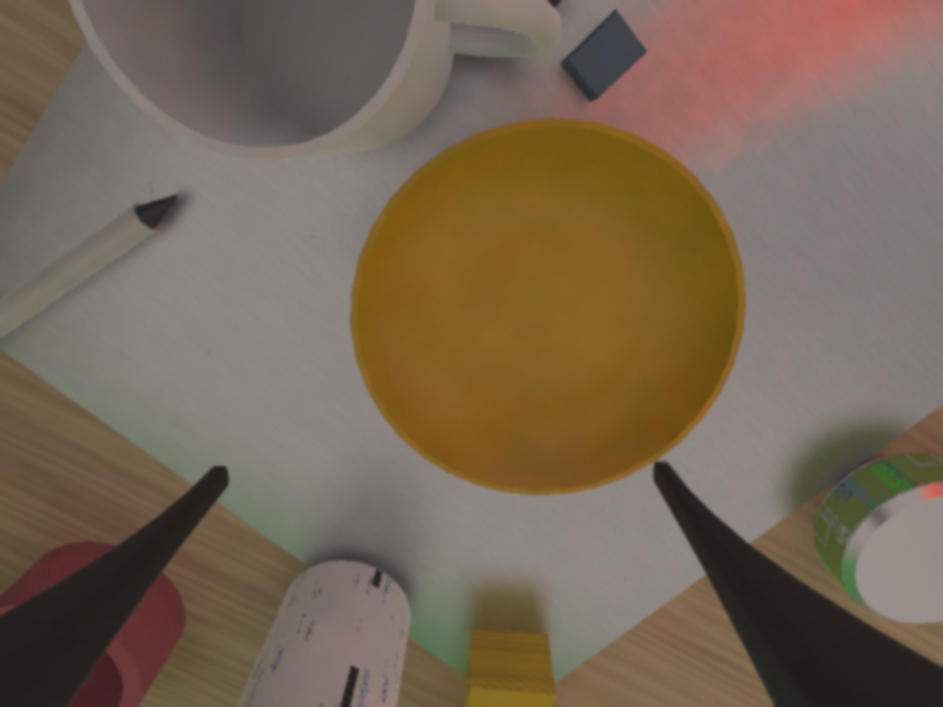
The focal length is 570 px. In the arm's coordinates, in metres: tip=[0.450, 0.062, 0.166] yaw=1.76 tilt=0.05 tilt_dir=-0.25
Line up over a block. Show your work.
Block: at (603, 56)
Going straight down, the gripper lands at: (462, 314)
Error right in the image ≈ 0.056 m
Error up in the image ≈ 0.107 m
Image right, in the arm's axes = (cos(yaw), sin(yaw)) = (cos(1.76), sin(1.76)) = (-0.188, 0.982)
Image up, in the arm's axes = (-sin(yaw), cos(yaw)) = (-0.982, -0.188)
Move = error right * image right + error up * image up = 0.056 * (-0.188, 0.982) + 0.107 * (-0.982, -0.188) = (-0.116, 0.035) m
Target = tip + move = (0.450, 0.062) + (-0.116, 0.035) = (0.334, 0.097) m
Length of the move = sqrt((-0.116)^2 + 0.035^2) = 0.121 m
Lined up to begin with (within 0.02 m)? 0.121 >= 0.02, so no
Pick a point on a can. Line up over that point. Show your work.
Can: at (334, 641)
Going straight down, the gripper lands at: (462, 314)
Error right in the image ≈ -0.062 m
Error up in the image ≈ -0.145 m
Image right, in the arm's axes = (cos(yaw), sin(yaw)) = (cos(1.76), sin(1.76)) = (-0.188, 0.982)
Image up, in the arm's axes = (-sin(yaw), cos(yaw)) = (-0.982, -0.188)
Move = error right * image right + error up * image up = -0.062 * (-0.188, 0.982) + (-0.145) * (-0.982, -0.188) = (0.154, -0.034) m
Target = tip + move = (0.450, 0.062) + (0.154, -0.034) = (0.604, 0.028) m
Length of the move = sqrt(0.154^2 + (-0.034)^2) = 0.158 m
Lined up to begin with (within 0.02 m)? 0.158 >= 0.02, so no
